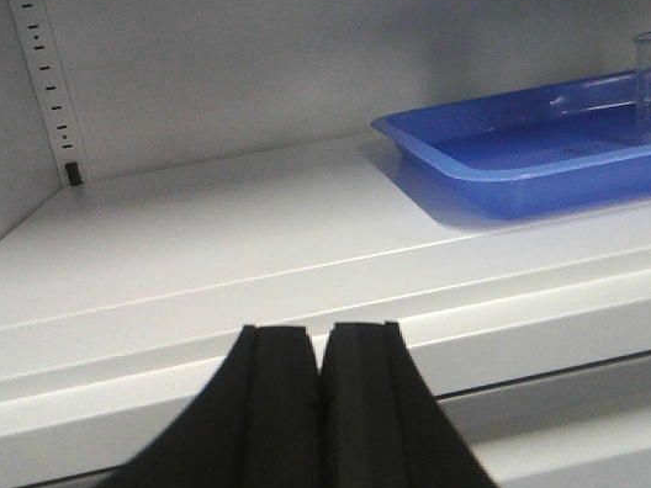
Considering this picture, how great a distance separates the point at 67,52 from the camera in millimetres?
590

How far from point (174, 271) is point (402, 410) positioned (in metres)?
0.274

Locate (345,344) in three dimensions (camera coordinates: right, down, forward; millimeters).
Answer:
(3, 17, 103)

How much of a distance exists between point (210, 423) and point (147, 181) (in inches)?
21.04

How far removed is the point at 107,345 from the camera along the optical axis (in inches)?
10.61

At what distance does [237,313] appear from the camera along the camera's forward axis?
280 millimetres

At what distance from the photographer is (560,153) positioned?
452 mm

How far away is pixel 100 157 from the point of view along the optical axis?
0.629 m

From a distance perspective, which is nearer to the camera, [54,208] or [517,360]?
[517,360]

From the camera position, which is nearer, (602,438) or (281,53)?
(602,438)

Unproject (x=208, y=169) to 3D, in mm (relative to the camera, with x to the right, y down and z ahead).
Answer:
(-115, -74, 598)

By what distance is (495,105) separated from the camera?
0.542 meters

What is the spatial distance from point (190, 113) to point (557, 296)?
469 mm

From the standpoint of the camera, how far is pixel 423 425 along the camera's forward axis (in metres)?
0.085

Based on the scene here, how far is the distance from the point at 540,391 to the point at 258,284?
0.454ft

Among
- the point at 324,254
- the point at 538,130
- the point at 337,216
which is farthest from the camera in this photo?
the point at 538,130

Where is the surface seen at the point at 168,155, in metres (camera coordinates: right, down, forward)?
(-0.166, -0.094, 0.640)

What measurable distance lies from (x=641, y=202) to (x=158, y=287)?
26.0 centimetres

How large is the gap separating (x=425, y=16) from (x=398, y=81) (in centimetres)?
7.2

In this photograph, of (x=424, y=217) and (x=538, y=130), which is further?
(x=538, y=130)

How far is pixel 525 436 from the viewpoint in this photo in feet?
0.875

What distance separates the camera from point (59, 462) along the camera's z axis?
0.766 feet

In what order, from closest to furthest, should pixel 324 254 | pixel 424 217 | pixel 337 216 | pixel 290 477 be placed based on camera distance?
pixel 290 477, pixel 324 254, pixel 424 217, pixel 337 216
